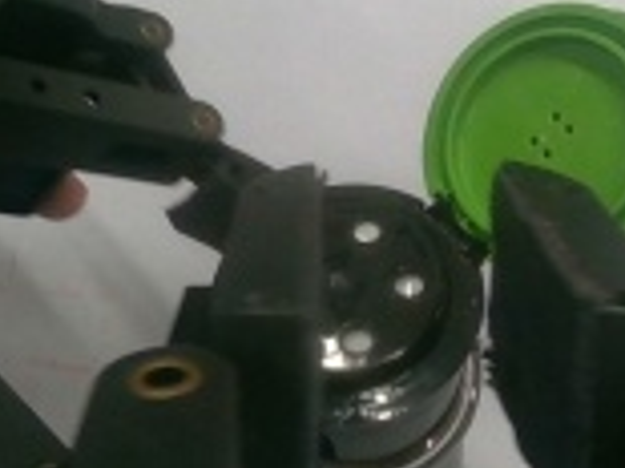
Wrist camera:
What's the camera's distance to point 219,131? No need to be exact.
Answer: I'd say 18 centimeters.
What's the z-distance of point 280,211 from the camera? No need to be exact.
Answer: The camera is 10 centimeters from point 280,211.
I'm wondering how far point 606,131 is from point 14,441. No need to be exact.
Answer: Around 10 centimeters.
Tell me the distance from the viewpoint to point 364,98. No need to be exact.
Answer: Depth: 29 centimeters.
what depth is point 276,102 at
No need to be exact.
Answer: It's roughly 30 centimeters from the lens.
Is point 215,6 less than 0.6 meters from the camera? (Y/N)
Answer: Y
